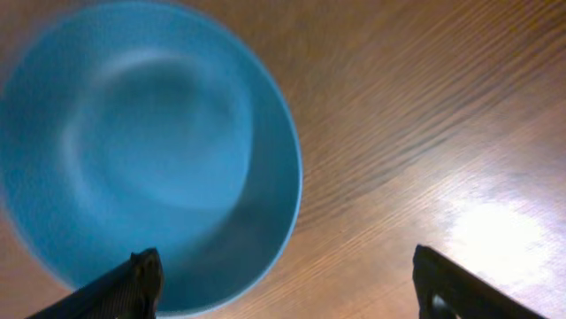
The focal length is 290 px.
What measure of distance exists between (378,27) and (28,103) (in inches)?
9.42

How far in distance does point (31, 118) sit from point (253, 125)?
0.149 metres

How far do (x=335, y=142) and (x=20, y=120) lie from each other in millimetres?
214

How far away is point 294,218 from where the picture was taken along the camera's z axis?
0.186 meters

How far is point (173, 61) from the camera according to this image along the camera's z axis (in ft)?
0.663

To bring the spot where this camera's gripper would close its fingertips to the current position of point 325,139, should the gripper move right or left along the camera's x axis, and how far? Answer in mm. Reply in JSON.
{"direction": "right", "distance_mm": 34}

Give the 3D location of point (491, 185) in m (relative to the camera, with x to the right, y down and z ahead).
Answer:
(0.154, 0.020, 0.207)

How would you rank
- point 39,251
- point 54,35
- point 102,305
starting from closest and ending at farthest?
1. point 102,305
2. point 54,35
3. point 39,251

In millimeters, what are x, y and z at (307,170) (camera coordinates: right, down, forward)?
(20, 9, 218)

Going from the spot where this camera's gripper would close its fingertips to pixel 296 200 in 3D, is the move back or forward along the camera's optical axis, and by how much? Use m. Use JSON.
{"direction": "forward", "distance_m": 0.091}

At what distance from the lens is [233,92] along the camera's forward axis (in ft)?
0.682

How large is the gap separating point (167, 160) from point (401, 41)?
0.193 m

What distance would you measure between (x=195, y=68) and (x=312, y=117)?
3.59 inches

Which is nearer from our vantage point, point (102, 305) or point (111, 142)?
point (102, 305)

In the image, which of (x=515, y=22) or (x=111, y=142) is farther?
(x=111, y=142)

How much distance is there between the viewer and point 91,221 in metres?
0.223

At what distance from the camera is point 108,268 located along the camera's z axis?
0.215 meters

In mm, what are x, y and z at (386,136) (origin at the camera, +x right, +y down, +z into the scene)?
(77, -16, 208)

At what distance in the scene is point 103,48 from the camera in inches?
7.31

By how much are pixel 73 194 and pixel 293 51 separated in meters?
0.196

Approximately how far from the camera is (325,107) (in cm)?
20.9

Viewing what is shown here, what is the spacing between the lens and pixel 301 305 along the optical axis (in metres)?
0.240

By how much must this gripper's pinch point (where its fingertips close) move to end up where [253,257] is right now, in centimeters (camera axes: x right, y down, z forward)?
(-1.9, 3.5, 10.9)

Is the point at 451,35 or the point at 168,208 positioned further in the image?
the point at 168,208

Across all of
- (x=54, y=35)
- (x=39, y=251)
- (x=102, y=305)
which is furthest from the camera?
(x=39, y=251)

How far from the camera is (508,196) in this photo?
207mm

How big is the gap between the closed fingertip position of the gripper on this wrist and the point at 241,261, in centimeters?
12.4
